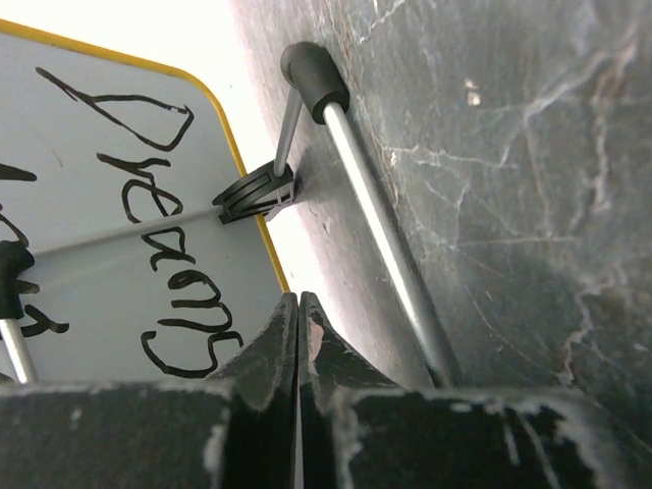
Input: Is pixel (449,373) more distant from the camera than 9 inches?
Output: No
Input: Pick the nearer of pixel (518,150) and pixel (428,140).
Output: Pixel (518,150)
Input: Hey, which is nearer the camera, pixel (319,350) or pixel (456,130)?
Output: Pixel (456,130)
